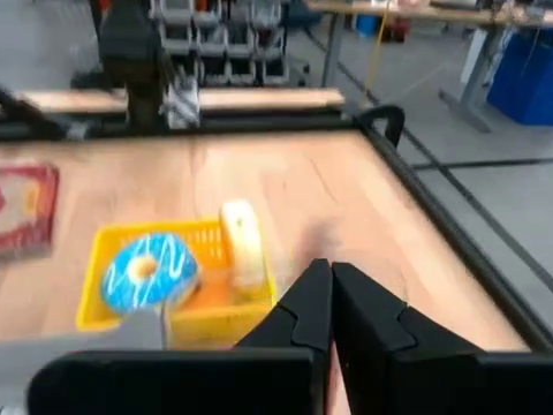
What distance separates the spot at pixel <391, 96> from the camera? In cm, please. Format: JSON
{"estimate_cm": 294.4}
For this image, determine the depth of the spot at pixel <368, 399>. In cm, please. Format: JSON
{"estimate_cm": 6.9}
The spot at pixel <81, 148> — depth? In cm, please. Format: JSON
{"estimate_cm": 55.1}
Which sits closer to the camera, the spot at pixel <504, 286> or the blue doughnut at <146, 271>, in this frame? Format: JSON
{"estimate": "blue doughnut at <146, 271>"}
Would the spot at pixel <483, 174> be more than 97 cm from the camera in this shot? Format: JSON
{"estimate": true}
